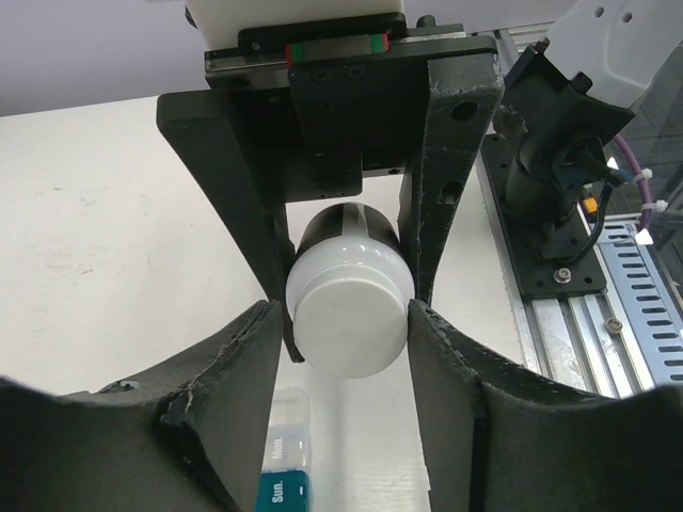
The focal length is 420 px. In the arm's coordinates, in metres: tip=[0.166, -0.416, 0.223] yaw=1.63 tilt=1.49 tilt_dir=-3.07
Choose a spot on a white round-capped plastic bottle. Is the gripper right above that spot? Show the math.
White round-capped plastic bottle: at (349, 282)
Spot straight below the gripper: (342, 310)
Offset right in the image: about 0.005 m
Offset up in the image: about 0.001 m
Image right, in the arm's axes = (cos(yaw), sin(yaw)) = (cos(1.63), sin(1.63)) = (-0.059, 0.998)
Image up, in the arm's axes = (-sin(yaw), cos(yaw)) = (-0.998, -0.059)
Move = offset right * image right + offset up * image up = 0.005 * (-0.059, 0.998) + 0.001 * (-0.998, -0.059) = (-0.001, 0.005) m
New position = tip + move = (0.166, -0.416) + (-0.001, 0.005) = (0.165, -0.411) m
Length of the move = sqrt((-0.001)^2 + 0.005^2) = 0.005 m
Lined up (within 0.02 m)? 0.005 < 0.02, so yes
